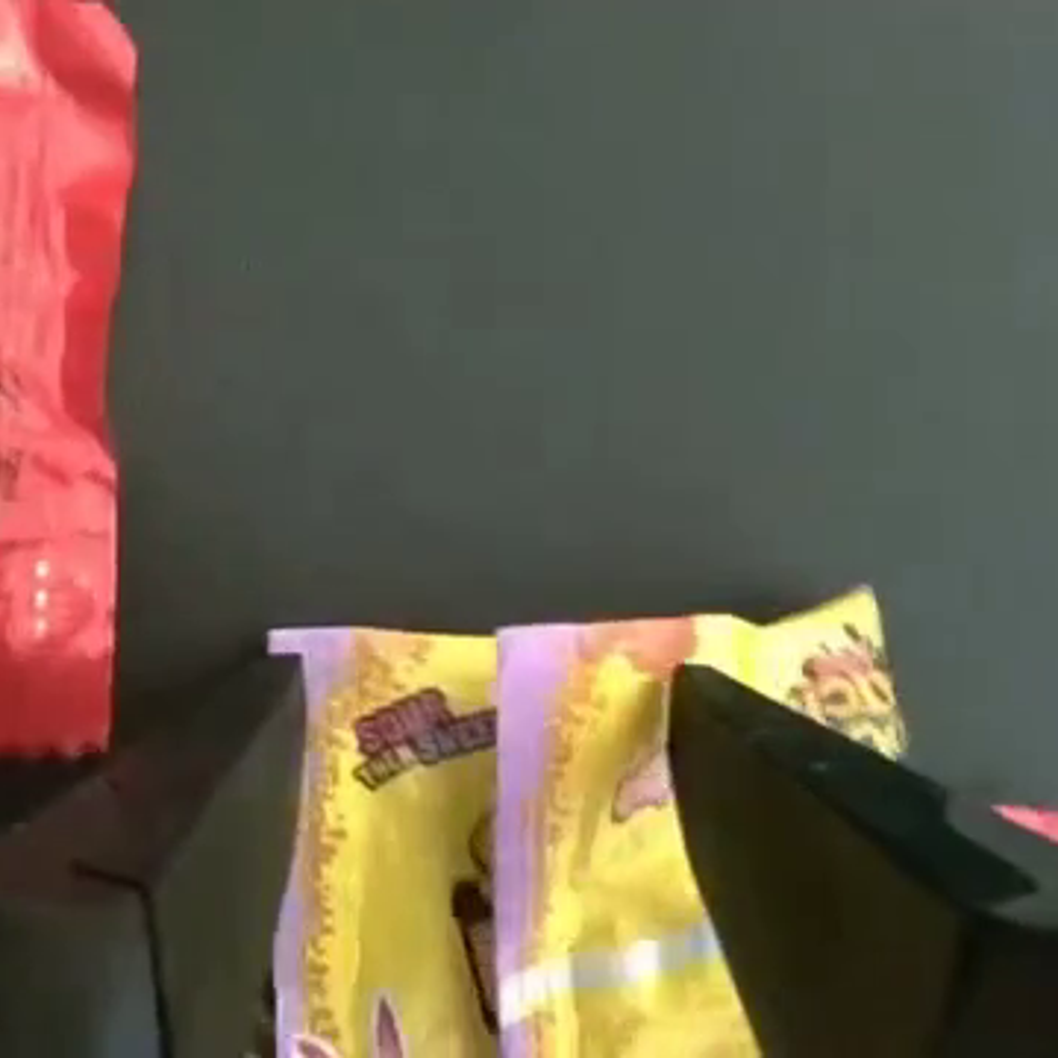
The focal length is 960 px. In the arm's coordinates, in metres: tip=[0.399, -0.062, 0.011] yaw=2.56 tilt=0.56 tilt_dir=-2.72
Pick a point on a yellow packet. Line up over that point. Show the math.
Yellow packet: pixel (595, 839)
Going straight down, the gripper lands at: (498, 691)
Error right in the picture ≈ 0.012 m
Error up in the picture ≈ -0.016 m
Picture right, in the arm's axes = (cos(yaw), sin(yaw)) = (cos(2.56), sin(2.56)) = (-0.836, 0.549)
Picture up, in the arm's axes = (-sin(yaw), cos(yaw)) = (-0.549, -0.836)
Move = error right × picture right + error up × picture up = 0.012 × (-0.836, 0.549) + (-0.016) × (-0.549, -0.836) = (-0.001, 0.020) m
New position = tip + move = (0.399, -0.062) + (-0.001, 0.020) = (0.398, -0.042) m
Length of the move = √((-0.001)² + 0.020²) = 0.02002 m
Lined up already (within 0.02 m)? 0.02002 ≥ 0.02, so no
